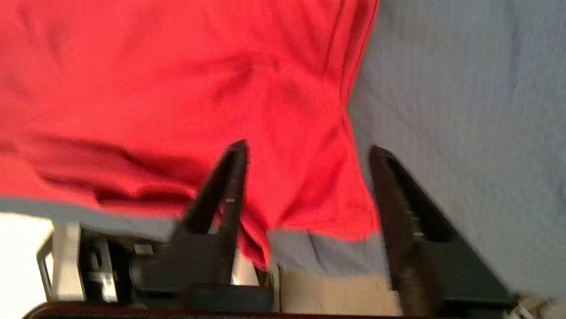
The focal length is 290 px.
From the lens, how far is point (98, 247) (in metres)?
0.66

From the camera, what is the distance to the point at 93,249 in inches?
26.16

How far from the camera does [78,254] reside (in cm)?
64.3

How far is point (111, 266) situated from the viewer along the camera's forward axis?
676 millimetres

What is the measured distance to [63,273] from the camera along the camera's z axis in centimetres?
64.6

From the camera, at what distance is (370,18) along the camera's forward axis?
151 millimetres
